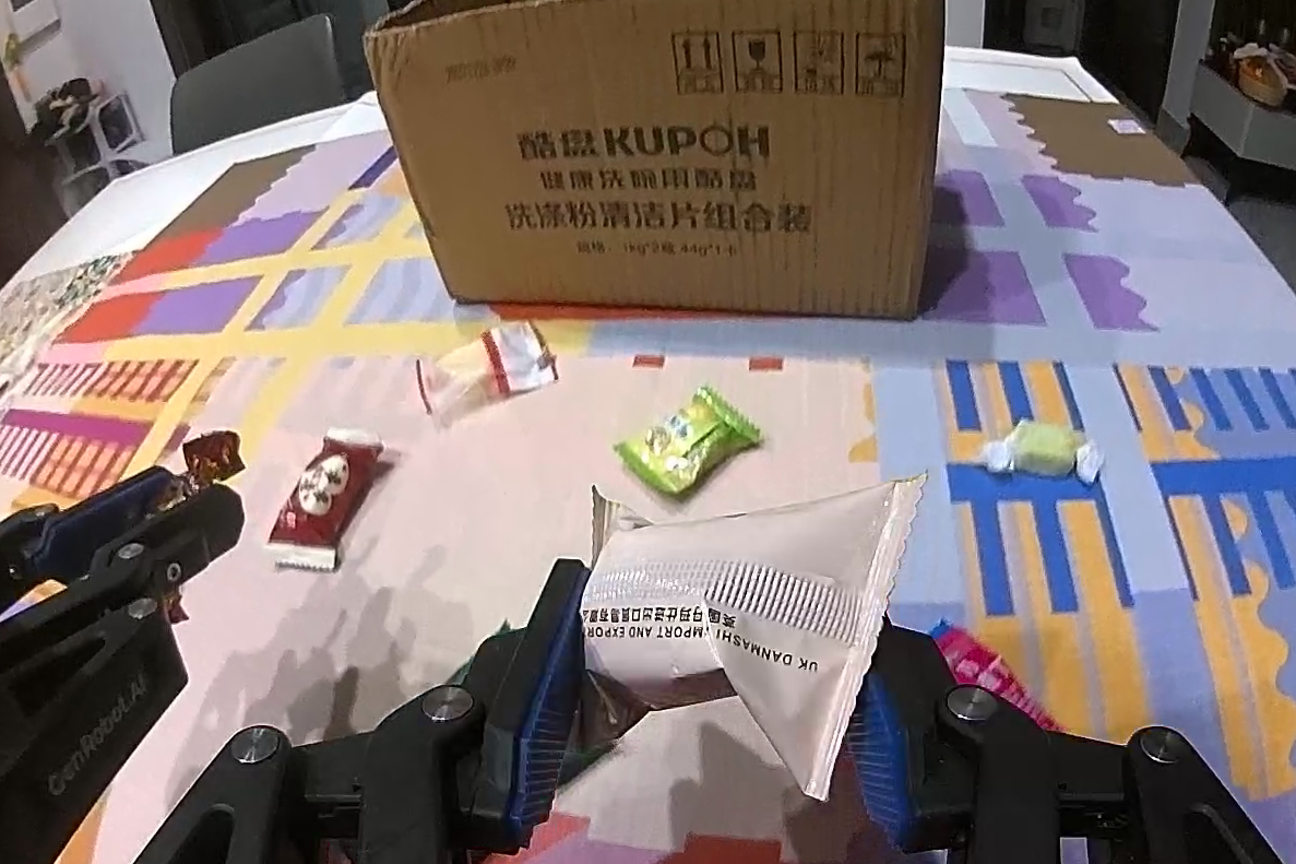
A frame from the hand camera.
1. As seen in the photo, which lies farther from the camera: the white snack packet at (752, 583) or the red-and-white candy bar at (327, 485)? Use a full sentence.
In terms of distance to the camera, between the white snack packet at (752, 583) and the red-and-white candy bar at (327, 485) the larger belongs to the red-and-white candy bar.
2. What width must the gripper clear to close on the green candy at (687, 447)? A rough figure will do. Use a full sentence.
The real-world width of the green candy at (687, 447) is close to 26 mm.
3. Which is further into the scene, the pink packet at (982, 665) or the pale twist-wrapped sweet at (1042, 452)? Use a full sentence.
Seen from the camera, of the pink packet at (982, 665) and the pale twist-wrapped sweet at (1042, 452) the further one is the pale twist-wrapped sweet.
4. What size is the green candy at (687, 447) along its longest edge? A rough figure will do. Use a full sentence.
The object referred to as the green candy at (687, 447) is roughly 43 mm long.
